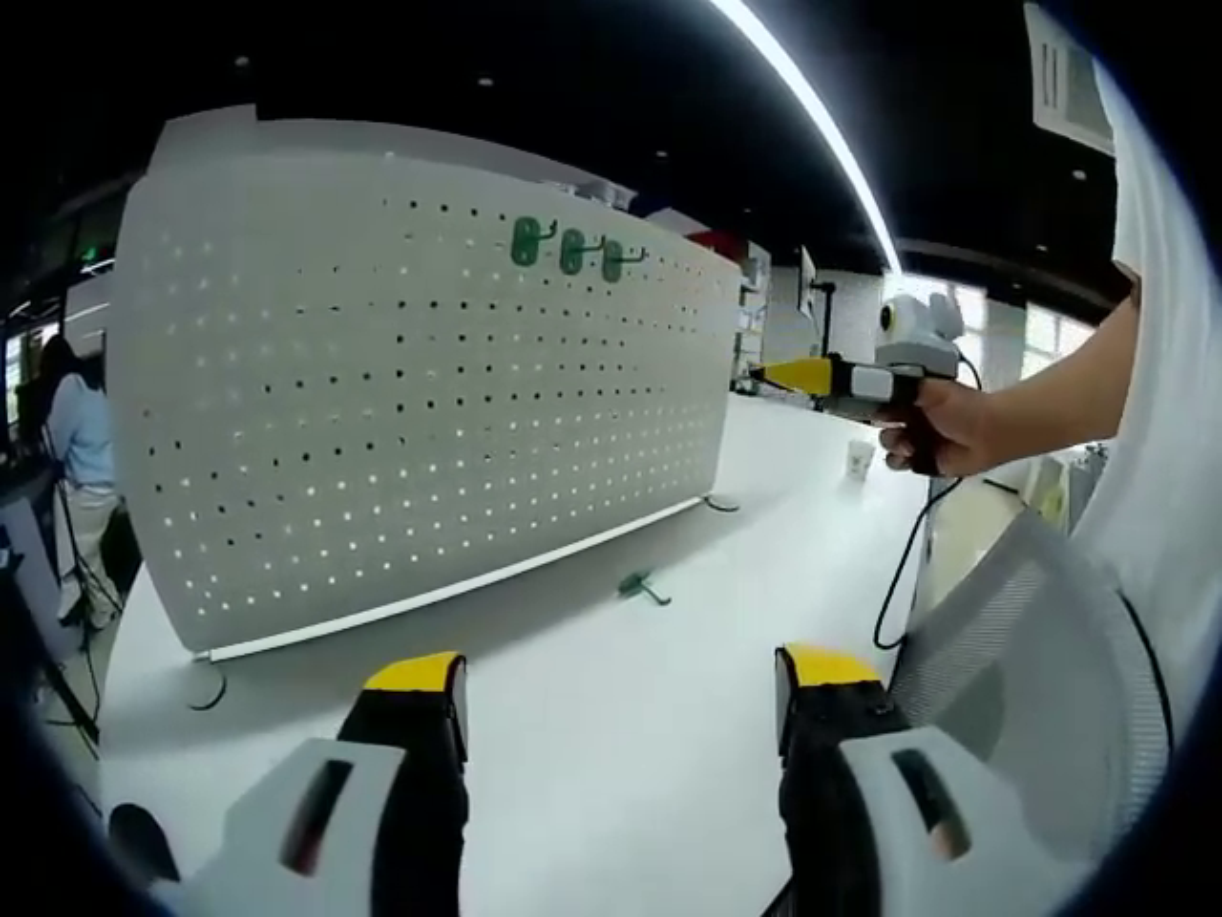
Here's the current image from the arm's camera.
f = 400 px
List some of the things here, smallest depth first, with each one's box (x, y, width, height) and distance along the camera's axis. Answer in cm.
green hook: [512, 216, 47, 51]; 29.5 cm
green hook: [559, 229, 48, 46]; 33.2 cm
green hook: [603, 241, 44, 42]; 36.9 cm
green hook: [617, 571, 55, 35]; 39.3 cm
white cup: [846, 439, 28, 42]; 81.5 cm

